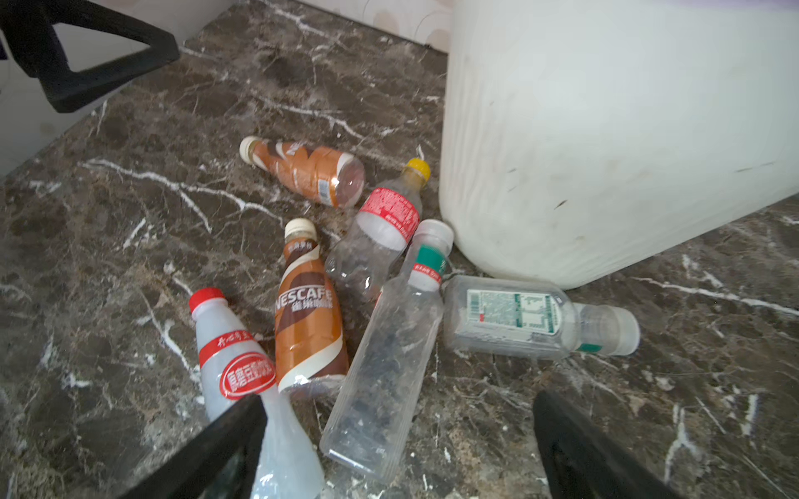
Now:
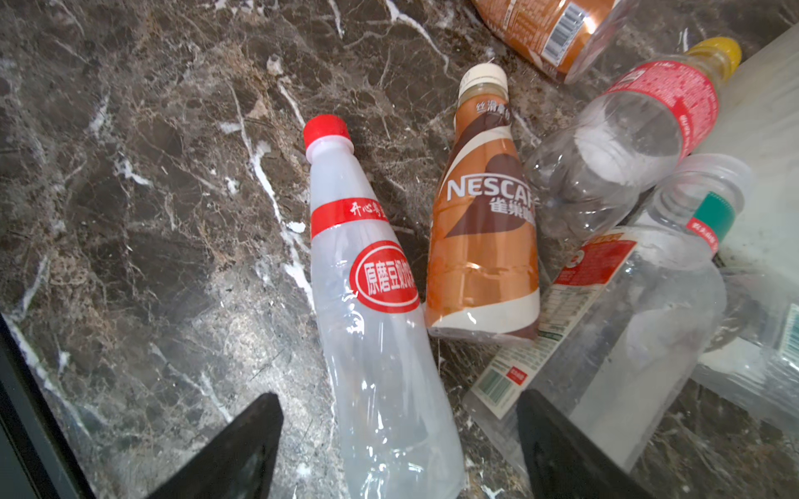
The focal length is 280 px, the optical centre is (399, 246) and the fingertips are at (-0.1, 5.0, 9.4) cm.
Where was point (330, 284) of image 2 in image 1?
[214, 395]
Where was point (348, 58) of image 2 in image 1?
[217, 243]
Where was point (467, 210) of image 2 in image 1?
[282, 315]
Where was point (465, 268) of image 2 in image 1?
[291, 349]
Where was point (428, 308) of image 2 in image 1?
[278, 382]
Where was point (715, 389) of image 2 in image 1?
[496, 351]
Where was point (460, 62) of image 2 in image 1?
[289, 216]
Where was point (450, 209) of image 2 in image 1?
[277, 316]
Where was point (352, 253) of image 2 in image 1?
[222, 370]
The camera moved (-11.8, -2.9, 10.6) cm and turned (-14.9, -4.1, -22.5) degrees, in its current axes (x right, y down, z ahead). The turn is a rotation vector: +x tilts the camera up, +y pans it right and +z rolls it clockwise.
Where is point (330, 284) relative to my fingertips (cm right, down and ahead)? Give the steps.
Match in image 1: (214, 395)
Lens distortion: small
With the camera's turn undone = (214, 395) rotated by (14.9, 4.1, 22.5) degrees = (227, 241)
Shift in x = 227 − 330 = -103 px
Pixels from centre = 227 − 399 = -172 px
Depth = (focal length × move right − pixels from centre × move ahead) ÷ shift = (280 × (-11.8) − (-172) × 10.6) ÷ (-103) = (-3304 − (-1823.2)) ÷ (-103) = -1480.8 ÷ (-103) = 14.4 cm
Right of the camera ≈ -3.5 cm
Down from the camera ≈ 1.8 cm
From the fingertips = (right, down, depth) − fingertips = (-3.5, 1.8, 14.4) − (-0.1, 5.0, 9.4) = (-3.4, -3.2, 5.0) cm
Between the fingers? no
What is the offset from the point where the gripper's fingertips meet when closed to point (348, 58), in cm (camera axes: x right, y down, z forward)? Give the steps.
Match in image 1: (217, 243)
Lens distortion: small
With the camera's turn undone = (217, 243) rotated by (14.9, 4.1, 22.5) degrees = (262, 103)
Shift in x = 262 − 348 = -86 px
Pixels from centre = 262 − 399 = -137 px
Depth = (focal length × move right − pixels from centre × move ahead) ÷ shift = (280 × (-11.8) − (-137) × 10.6) ÷ (-86) = (-3304 − (-1452.2)) ÷ (-86) = -1851.8 ÷ (-86) = 21.5 cm
Right of the camera ≈ -3.9 cm
Down from the camera ≈ -13.6 cm
From the fingertips = (right, down, depth) − fingertips = (-3.9, -13.6, 21.5) − (-0.1, 5.0, 9.4) = (-3.8, -18.6, 12.1) cm
Between the fingers? no
